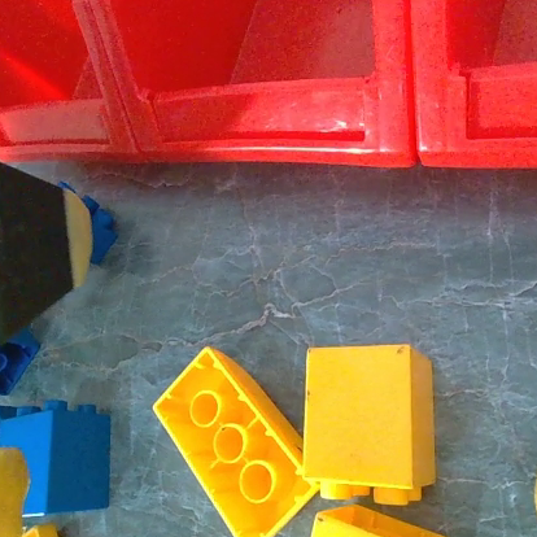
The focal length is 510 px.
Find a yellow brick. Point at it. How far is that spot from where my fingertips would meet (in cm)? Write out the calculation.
Where the fingertips would meet: at (283, 473), depth ≈ 9.3 cm
Yellow brick: at (370, 422), depth ≈ 14.1 cm
Ahead = object depth - fingertip depth = 14.1 - 9.3 = 4.8 cm
Right of the fingertips ≈ 2.4 cm
Down from the fingertips ≈ 0.4 cm
Straight-line distance = √(ahead² + right² + down²) = √(4.8² + 2.4² + 0.4²) = 5.4 cm
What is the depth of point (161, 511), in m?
0.199
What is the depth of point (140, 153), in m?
0.221
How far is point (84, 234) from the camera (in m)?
0.186
